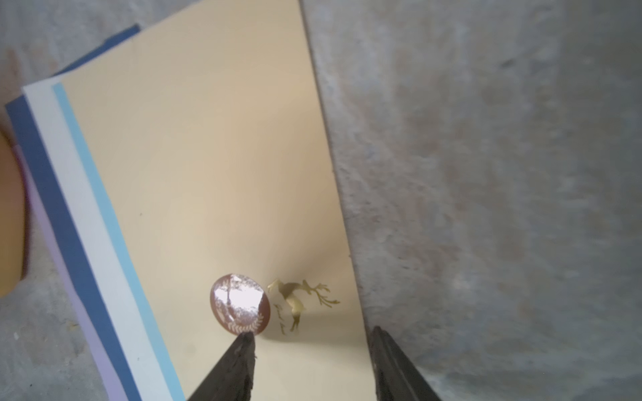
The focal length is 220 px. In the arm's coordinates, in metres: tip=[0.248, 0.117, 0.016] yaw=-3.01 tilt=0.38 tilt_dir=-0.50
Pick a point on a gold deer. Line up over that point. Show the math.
Gold deer: at (290, 290)
Where the gripper would land: (318, 325)
Gap right in the picture ~ -0.013 m
Gap up in the picture ~ 0.014 m
Picture right, in the arm's axes = (cos(yaw), sin(yaw)) = (cos(-3.01), sin(-3.01)) = (-0.991, -0.131)
Picture up, in the arm's axes = (-sin(yaw), cos(yaw)) = (0.131, -0.991)
Move = gap right * picture right + gap up * picture up = -0.013 * (-0.991, -0.131) + 0.014 * (0.131, -0.991) = (0.015, -0.012) m
New position = tip + move = (0.248, 0.117) + (0.015, -0.012) = (0.263, 0.105) m
Distance to move = sqrt(0.015**2 + (-0.012)**2) = 0.019 m
Lined up already (within 0.02 m)? 0.019 < 0.02, so yes
